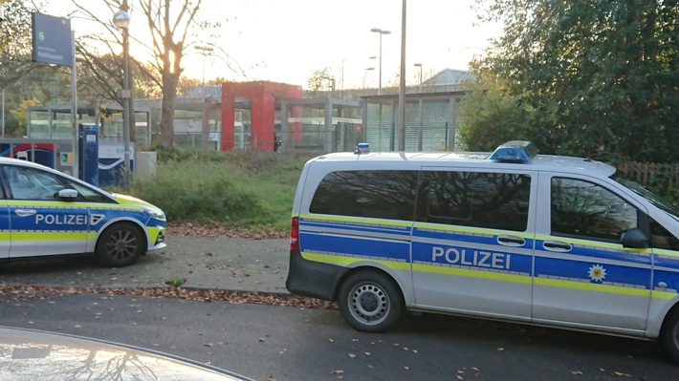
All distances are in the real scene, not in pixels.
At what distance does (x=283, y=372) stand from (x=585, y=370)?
8.59 feet

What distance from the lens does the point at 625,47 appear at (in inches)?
413

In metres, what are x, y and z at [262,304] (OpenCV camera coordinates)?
(-0.94, 1.40, 7.41)

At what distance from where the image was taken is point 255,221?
13.4 m

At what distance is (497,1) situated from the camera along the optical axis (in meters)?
13.5

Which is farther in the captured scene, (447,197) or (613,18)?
(613,18)

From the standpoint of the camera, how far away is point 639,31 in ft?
34.0

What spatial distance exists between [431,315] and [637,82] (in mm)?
6266

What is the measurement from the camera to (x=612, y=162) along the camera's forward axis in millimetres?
11281

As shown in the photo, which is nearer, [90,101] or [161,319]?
[161,319]

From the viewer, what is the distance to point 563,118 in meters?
11.8

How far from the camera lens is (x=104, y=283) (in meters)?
8.13

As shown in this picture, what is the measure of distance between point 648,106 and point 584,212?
6673mm

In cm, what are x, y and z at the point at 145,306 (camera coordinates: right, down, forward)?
(-228, 137, 712)

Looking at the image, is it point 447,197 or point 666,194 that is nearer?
point 447,197

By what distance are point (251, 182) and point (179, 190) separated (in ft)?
8.76

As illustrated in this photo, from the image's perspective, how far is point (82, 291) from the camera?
7.77 meters

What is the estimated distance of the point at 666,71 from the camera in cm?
1068

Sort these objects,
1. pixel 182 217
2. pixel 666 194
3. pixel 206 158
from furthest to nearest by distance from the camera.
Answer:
pixel 206 158
pixel 182 217
pixel 666 194

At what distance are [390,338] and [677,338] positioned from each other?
8.46 feet

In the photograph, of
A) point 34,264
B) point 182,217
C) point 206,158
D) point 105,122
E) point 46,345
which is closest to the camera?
point 46,345

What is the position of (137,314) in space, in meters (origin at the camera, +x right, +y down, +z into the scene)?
(-2.27, 1.39, 6.77)

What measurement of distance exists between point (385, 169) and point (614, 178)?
7.17 feet
